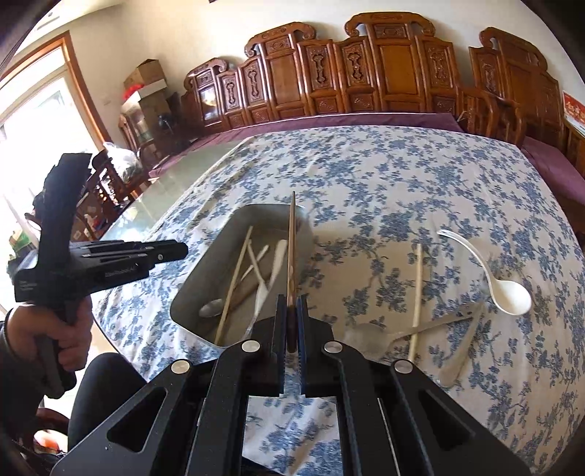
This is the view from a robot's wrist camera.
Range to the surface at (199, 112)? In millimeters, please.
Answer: 1570
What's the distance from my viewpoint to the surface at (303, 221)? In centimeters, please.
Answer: 30.4
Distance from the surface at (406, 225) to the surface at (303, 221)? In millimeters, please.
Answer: 154
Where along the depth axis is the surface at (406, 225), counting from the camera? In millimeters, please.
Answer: 302
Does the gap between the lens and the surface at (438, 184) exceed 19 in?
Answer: No.
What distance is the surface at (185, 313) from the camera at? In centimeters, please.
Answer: 26.2
